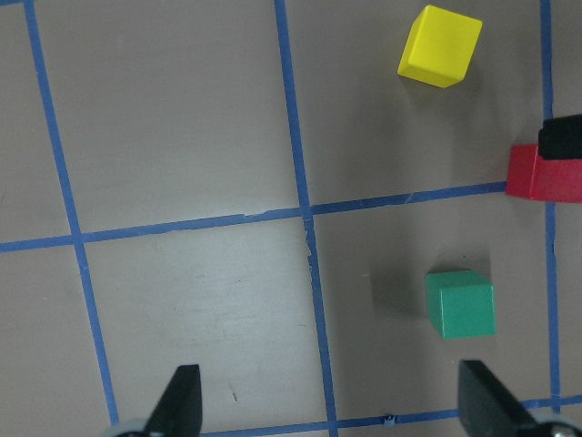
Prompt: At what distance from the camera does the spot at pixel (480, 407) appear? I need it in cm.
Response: 12.7 centimeters.

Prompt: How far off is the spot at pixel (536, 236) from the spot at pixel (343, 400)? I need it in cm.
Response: 26.4 centimeters.

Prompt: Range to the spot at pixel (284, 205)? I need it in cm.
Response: 42.5 centimeters.

